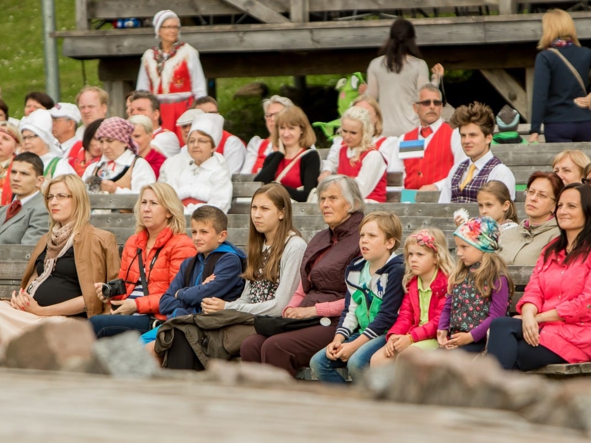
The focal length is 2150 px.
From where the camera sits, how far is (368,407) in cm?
428

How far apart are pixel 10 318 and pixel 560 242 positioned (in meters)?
4.62

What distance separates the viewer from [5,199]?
63.7 feet

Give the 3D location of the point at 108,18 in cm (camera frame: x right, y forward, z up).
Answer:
(-253, 2908, 275)

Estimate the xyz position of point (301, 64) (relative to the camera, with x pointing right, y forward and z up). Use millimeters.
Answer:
(84, 29641, 2174)

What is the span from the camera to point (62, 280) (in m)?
15.3

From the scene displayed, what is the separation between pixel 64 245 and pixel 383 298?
3.48 meters

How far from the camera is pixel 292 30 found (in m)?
27.5

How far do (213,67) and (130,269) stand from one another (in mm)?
14873

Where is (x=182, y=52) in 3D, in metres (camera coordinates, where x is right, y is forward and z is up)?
(-1.23, 23.54, 1.85)

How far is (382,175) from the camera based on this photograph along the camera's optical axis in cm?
1722

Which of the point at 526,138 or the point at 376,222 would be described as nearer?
the point at 376,222

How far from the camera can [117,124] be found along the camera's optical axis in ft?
61.7

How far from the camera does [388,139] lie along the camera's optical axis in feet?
62.2

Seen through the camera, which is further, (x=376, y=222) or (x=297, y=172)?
(x=297, y=172)

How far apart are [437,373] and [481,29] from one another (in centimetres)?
2232

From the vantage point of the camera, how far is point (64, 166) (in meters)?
19.3

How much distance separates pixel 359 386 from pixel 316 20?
24.7m

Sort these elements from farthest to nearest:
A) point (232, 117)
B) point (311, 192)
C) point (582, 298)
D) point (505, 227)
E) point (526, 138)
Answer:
1. point (232, 117)
2. point (526, 138)
3. point (311, 192)
4. point (505, 227)
5. point (582, 298)

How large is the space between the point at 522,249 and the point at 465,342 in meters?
1.56

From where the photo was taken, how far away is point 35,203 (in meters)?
17.4

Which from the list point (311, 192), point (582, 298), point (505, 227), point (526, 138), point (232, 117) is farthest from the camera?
point (232, 117)

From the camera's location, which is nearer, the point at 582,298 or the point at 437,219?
the point at 582,298
